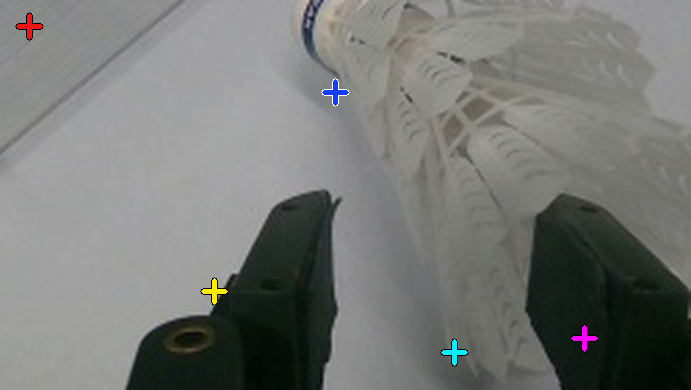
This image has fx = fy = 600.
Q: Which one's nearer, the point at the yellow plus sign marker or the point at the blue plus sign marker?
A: the point at the yellow plus sign marker
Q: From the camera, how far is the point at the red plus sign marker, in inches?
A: 9.8 in
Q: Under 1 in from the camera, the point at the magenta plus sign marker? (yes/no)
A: no
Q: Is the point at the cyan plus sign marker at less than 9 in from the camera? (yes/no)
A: yes
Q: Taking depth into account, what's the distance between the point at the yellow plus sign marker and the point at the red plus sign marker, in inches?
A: 6.0 in
